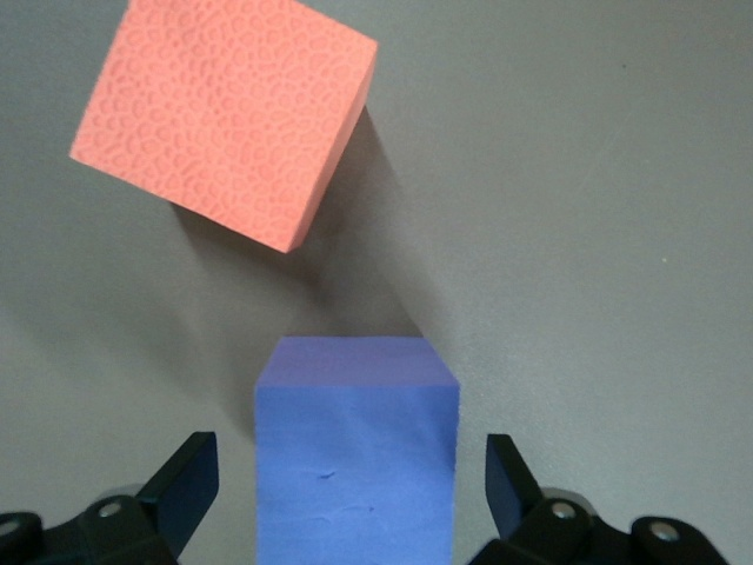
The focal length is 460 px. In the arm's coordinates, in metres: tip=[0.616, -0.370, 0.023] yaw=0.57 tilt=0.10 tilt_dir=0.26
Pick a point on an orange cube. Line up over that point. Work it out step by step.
Orange cube: pixel (224, 115)
Where the gripper would land: (351, 459)
Offset right in the image ~ -0.030 m
Offset up in the image ~ 0.112 m
Image right, in the arm's axes = (cos(yaw), sin(yaw)) = (cos(0.57), sin(0.57)) = (0.842, 0.540)
Image up, in the arm's axes = (-sin(yaw), cos(yaw)) = (-0.540, 0.842)
Move = offset right * image right + offset up * image up = -0.030 * (0.842, 0.540) + 0.112 * (-0.540, 0.842) = (-0.086, 0.078) m
Target = tip + move = (0.616, -0.370) + (-0.086, 0.078) = (0.530, -0.292) m
Length of the move = sqrt((-0.086)**2 + 0.078**2) = 0.116 m
Lined up already (within 0.02 m)? 0.116 >= 0.02, so no
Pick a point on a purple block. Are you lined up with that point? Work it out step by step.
Purple block: pixel (354, 453)
Where the gripper would land: (351, 459)
Offset right in the image ~ 0.000 m
Offset up in the image ~ 0.017 m
Image right, in the arm's axes = (cos(yaw), sin(yaw)) = (cos(0.57), sin(0.57)) = (0.842, 0.540)
Image up, in the arm's axes = (-sin(yaw), cos(yaw)) = (-0.540, 0.842)
Move = offset right * image right + offset up * image up = 0.000 * (0.842, 0.540) + 0.017 * (-0.540, 0.842) = (-0.009, 0.014) m
Target = tip + move = (0.616, -0.370) + (-0.009, 0.014) = (0.607, -0.356) m
Length of the move = sqrt((-0.009)**2 + 0.014**2) = 0.017 m
Lined up (within 0.02 m)? 0.017 < 0.02, so yes
